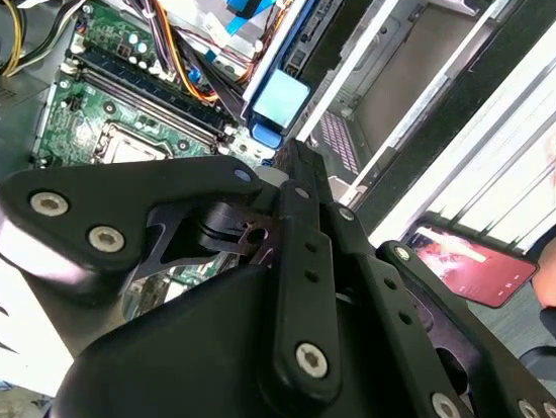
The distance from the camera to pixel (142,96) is 336 millimeters.
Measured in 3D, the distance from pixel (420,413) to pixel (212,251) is 72 millimeters.
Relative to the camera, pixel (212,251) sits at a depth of 121 millimeters.
